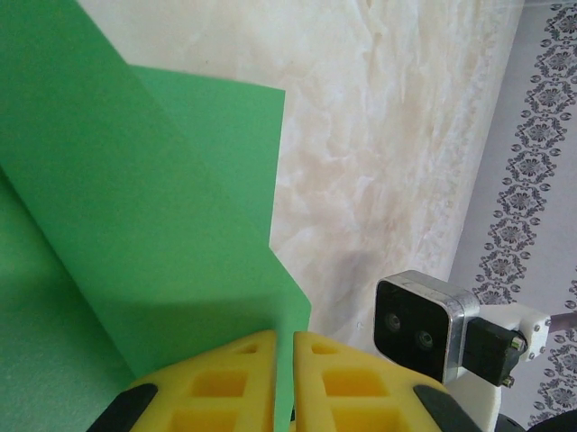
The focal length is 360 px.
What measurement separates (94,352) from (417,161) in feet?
0.777

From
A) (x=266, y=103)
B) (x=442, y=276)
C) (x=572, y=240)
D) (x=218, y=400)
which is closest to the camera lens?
(x=218, y=400)

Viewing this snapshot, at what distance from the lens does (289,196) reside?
0.125m

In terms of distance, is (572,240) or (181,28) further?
(572,240)

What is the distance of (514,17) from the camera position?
19.80 inches

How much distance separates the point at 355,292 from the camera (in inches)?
8.23

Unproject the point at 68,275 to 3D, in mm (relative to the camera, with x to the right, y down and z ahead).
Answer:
(-40, 11, 66)

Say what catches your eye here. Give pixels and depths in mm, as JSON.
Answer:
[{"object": "sheet", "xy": [135, 225], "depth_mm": 63}]

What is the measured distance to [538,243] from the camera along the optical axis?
0.586 metres

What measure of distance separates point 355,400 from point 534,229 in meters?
0.670

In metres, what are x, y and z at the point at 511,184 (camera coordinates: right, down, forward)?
(0.396, -0.061, 0.608)

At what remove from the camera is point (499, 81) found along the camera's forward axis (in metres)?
0.538

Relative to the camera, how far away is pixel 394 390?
0.063 meters

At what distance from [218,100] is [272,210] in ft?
0.137

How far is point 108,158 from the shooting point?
0.059m

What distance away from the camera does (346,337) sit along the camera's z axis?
216 millimetres

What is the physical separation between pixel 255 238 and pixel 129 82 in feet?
0.127

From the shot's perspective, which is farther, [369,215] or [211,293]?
[369,215]
